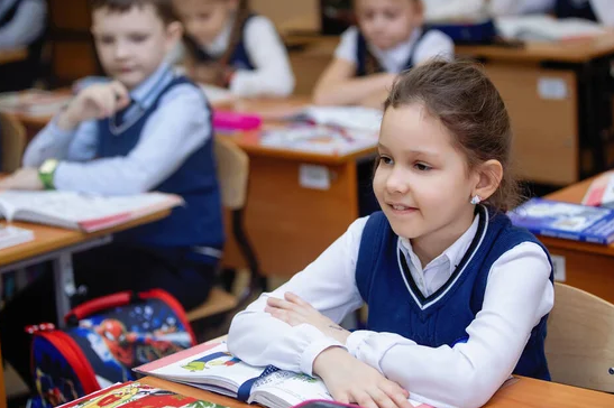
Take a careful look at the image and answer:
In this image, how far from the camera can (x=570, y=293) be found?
1.71 m

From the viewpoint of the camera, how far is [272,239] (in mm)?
3451

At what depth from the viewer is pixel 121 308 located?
220 cm

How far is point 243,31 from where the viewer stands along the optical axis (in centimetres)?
421

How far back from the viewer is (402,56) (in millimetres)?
3828

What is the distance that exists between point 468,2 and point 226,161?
11.0 feet

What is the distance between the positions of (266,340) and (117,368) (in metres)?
0.67

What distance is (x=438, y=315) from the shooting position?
1.58 m

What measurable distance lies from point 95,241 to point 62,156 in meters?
0.72

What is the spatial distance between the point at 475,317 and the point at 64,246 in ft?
3.67

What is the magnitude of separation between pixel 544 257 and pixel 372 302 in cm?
31

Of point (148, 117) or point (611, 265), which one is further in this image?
point (148, 117)

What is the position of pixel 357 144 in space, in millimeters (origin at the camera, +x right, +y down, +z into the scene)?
(158, -187, 3081)

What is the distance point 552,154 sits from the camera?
180 inches

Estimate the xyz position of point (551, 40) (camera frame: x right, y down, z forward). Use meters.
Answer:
(1.14, -0.76, 4.60)

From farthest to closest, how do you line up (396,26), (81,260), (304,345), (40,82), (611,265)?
1. (40,82)
2. (396,26)
3. (81,260)
4. (611,265)
5. (304,345)

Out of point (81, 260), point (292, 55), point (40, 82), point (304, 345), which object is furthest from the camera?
point (40, 82)

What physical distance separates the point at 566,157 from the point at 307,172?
1.79 m

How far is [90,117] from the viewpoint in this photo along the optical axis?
286cm

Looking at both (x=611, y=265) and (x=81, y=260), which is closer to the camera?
(x=611, y=265)

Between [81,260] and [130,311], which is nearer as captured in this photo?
[130,311]

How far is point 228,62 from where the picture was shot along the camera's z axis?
427 centimetres

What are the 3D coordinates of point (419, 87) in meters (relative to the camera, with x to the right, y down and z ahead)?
(0.17, -0.18, 1.54)
